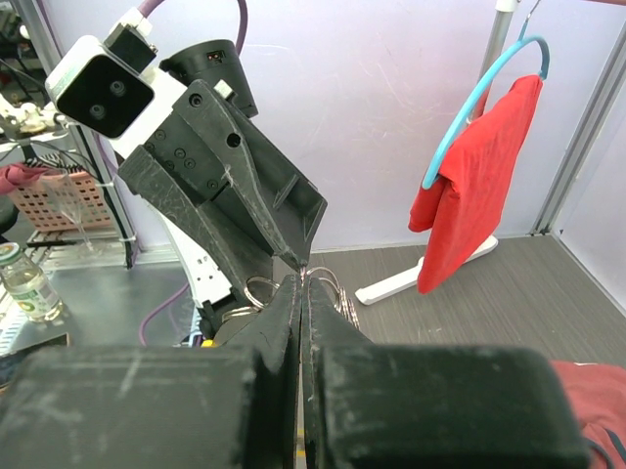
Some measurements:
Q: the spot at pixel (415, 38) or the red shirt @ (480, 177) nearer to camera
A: the red shirt @ (480, 177)
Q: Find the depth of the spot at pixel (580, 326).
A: approximately 721 millimetres
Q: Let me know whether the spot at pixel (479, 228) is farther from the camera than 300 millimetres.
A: yes
